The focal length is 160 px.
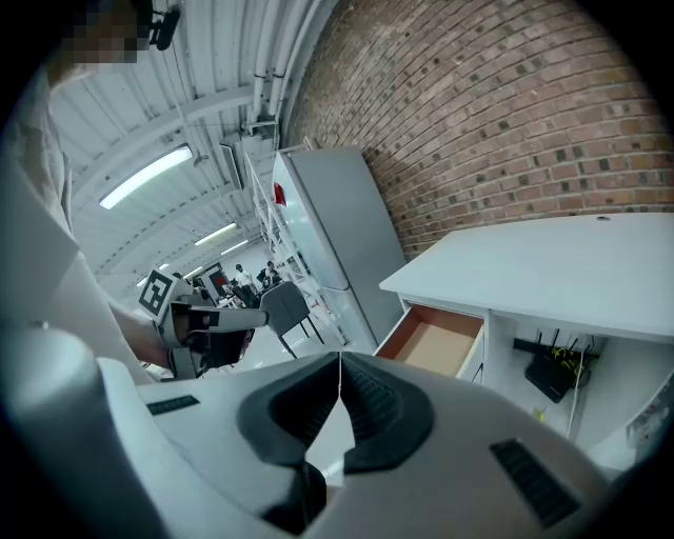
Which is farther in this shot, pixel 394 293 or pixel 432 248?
pixel 394 293

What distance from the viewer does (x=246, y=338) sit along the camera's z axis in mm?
226

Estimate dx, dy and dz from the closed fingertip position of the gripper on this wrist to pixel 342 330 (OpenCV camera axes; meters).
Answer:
(0.058, 0.467, 1.297)

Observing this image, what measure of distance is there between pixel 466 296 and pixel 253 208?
4.288 m

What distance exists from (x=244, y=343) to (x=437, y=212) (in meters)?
1.016

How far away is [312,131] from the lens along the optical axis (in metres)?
1.273

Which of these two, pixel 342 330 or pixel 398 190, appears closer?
pixel 398 190

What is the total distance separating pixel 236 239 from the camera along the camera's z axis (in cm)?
364.1

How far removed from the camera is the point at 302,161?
2.513 ft

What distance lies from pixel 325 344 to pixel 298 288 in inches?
27.87

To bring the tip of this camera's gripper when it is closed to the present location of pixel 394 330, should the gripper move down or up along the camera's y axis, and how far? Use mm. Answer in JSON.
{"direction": "down", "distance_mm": 161}

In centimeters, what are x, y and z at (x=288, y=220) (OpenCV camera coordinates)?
(-36.4, -38.9, 112.3)

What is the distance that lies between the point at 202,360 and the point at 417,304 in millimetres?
607

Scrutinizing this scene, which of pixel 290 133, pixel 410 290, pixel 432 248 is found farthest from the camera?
pixel 290 133

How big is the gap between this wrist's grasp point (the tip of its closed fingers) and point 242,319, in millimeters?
150

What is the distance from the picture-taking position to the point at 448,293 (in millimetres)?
341

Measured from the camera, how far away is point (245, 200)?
331.1 cm

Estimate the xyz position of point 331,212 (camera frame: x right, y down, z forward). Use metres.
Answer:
(-0.033, -0.336, 0.845)

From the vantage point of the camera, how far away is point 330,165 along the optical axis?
0.837 metres

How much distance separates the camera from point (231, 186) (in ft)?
8.808

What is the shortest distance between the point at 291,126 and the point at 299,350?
2.724 m

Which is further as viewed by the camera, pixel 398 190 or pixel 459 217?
pixel 398 190

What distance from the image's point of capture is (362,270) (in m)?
0.941

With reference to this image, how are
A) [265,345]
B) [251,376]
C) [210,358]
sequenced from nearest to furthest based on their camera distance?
[251,376] < [210,358] < [265,345]

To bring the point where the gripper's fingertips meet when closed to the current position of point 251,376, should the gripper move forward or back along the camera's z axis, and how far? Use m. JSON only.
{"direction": "back", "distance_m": 0.043}

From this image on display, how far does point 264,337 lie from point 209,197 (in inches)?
117.39

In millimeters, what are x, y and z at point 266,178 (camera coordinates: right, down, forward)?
(-676, -912, 1333)
